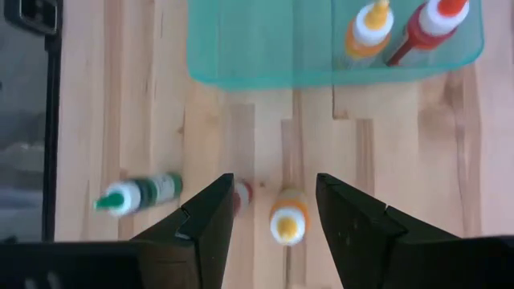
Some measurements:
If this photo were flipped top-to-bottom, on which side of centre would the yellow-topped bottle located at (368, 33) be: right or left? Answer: right
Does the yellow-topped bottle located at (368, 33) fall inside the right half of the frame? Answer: yes
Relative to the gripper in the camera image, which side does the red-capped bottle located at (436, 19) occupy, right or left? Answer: right
